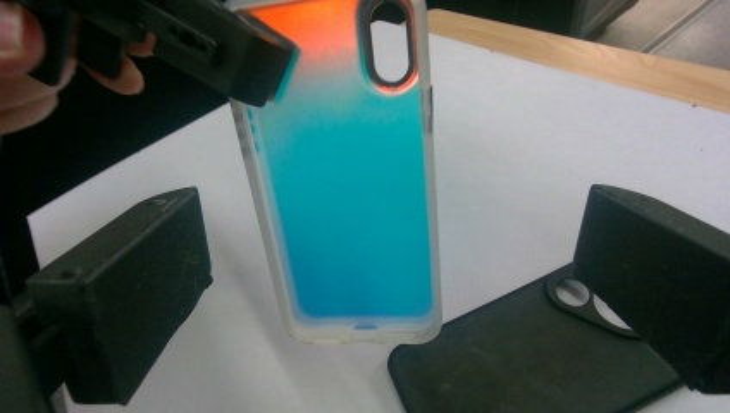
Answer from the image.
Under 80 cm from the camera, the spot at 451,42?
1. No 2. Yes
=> 2
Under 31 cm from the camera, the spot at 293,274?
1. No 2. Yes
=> 2
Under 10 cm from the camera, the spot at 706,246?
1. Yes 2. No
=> 1
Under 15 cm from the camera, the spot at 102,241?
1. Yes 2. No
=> 1
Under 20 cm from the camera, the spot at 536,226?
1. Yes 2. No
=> 2
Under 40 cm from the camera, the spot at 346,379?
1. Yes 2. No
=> 1
